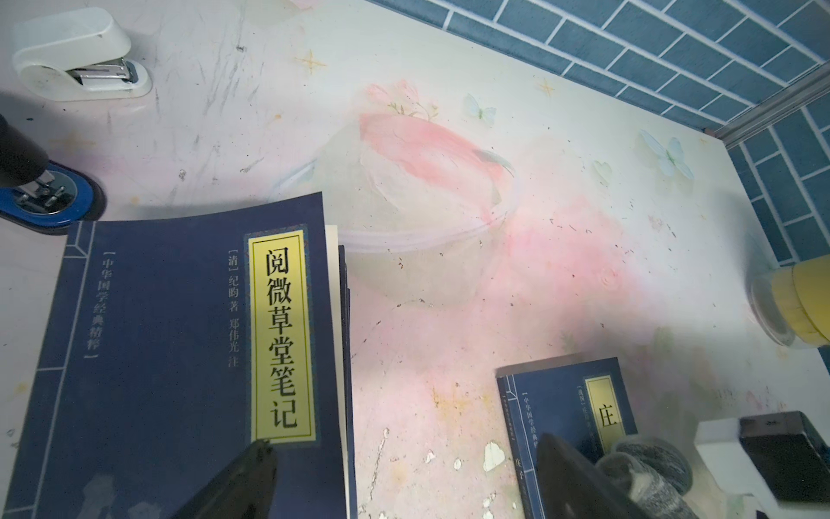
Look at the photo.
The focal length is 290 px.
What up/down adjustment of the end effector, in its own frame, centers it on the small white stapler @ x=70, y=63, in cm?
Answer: 11.8 cm up.
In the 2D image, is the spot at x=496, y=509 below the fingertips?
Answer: Yes.
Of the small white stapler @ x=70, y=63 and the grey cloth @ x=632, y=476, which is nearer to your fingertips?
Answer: The grey cloth.
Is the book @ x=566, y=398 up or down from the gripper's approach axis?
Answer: Down.
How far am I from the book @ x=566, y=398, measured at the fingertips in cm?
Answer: About 20.5 cm.
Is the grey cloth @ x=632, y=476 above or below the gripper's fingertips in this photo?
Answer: Below.
